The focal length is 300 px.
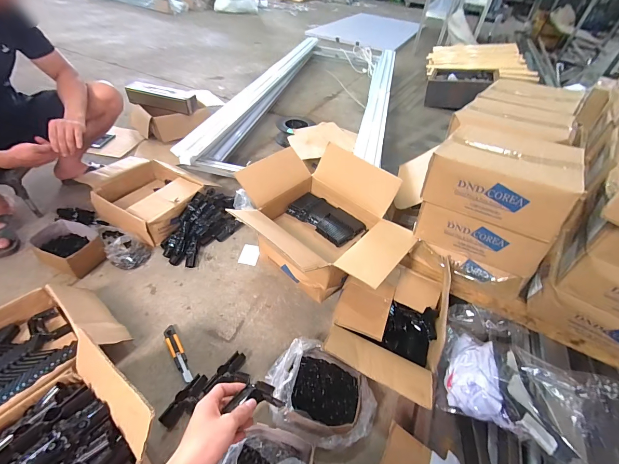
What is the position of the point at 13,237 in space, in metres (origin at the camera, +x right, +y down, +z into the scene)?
(-1.086, 0.022, 1.104)

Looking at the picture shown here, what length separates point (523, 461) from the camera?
706 millimetres

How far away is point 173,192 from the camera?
1183 mm

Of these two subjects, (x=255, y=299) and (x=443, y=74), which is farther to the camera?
(x=443, y=74)

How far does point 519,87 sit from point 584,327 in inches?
34.99

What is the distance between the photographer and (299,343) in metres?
0.790

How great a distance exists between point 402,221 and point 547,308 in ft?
2.070

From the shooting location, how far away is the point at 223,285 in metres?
1.042

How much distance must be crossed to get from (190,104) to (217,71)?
110.8 centimetres

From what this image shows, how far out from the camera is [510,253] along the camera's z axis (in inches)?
29.90

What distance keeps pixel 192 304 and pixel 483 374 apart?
856 mm

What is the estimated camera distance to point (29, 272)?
104.2 cm

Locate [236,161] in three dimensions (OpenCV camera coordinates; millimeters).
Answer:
(-433, -421, 1790)

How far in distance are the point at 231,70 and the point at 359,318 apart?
97.29 inches

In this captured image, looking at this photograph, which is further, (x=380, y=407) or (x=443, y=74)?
(x=443, y=74)

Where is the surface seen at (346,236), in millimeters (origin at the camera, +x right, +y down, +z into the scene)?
(121, 16, 984)

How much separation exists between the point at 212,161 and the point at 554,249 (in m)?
1.314

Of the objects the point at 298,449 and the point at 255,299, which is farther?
the point at 255,299

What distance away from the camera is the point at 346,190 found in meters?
1.053

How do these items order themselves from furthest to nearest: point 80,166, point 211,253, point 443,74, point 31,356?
point 443,74 → point 80,166 → point 211,253 → point 31,356

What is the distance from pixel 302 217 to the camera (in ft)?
3.516

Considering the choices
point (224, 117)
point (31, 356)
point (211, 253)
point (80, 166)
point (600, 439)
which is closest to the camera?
point (600, 439)

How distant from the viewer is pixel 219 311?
3.186ft
